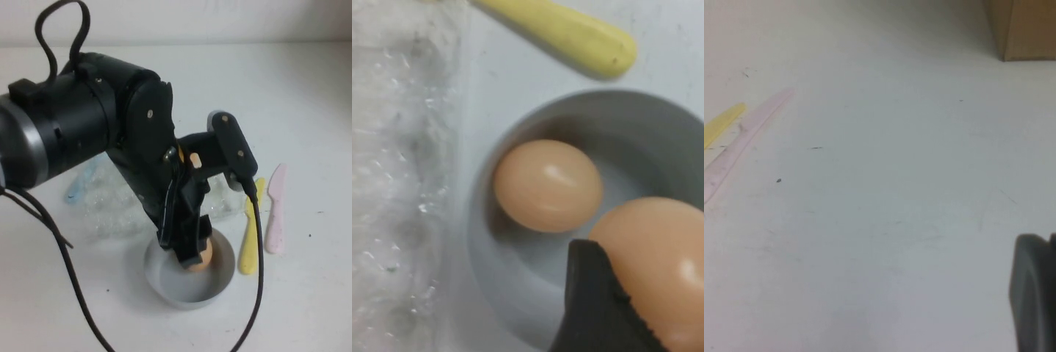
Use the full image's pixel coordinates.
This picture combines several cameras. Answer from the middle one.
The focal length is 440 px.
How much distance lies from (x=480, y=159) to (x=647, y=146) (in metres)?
0.088

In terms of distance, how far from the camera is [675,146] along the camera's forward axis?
0.737 feet

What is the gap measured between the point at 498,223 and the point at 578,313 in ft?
0.560

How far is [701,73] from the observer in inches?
9.92

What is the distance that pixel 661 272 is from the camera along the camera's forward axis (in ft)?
0.359

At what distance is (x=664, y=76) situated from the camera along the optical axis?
9.84 inches

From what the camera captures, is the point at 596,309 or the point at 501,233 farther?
the point at 501,233

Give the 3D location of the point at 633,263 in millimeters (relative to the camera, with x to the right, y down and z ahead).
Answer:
(27, 22, 114)

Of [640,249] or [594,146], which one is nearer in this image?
[640,249]

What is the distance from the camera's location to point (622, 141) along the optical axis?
238 millimetres

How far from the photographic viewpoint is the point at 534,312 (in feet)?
0.756

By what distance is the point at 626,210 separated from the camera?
0.419 ft

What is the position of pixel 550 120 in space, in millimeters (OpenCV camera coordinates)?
(11, -27, 221)

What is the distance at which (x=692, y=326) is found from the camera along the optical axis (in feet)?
0.347

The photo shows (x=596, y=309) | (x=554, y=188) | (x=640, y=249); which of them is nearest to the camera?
(x=596, y=309)

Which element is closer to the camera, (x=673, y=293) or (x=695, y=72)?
(x=673, y=293)

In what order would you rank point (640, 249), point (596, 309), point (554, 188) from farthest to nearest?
point (554, 188), point (640, 249), point (596, 309)

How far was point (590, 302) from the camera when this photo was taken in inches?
3.19

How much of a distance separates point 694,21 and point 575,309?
0.218 metres

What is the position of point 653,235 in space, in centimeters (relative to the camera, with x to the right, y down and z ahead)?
(3.2, 1.5, 11.6)

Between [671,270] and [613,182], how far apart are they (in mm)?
145

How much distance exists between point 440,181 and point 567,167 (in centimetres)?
7.0
